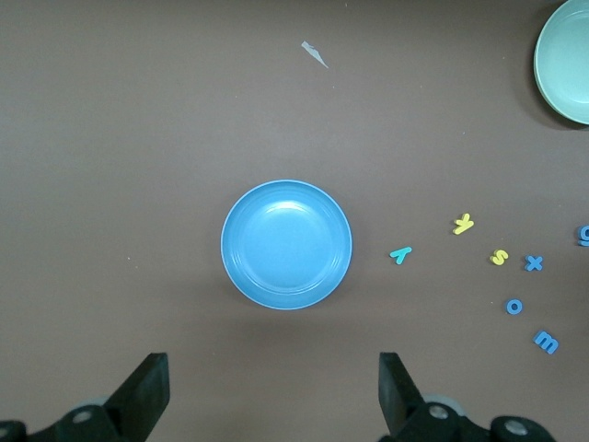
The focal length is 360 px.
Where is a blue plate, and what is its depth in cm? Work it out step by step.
Position in the image: (287, 235)
Opposite edges: (221, 244), (352, 244)
Size in pixels = 352 - 221 = 131 px
Real size ≈ 19.7 cm
Distance from the camera = focal length × real size / size in pixels = 360 × 19.7 / 131 = 54.1 cm
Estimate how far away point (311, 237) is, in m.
0.556
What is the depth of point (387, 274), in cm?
56.8
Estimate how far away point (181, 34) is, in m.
0.538
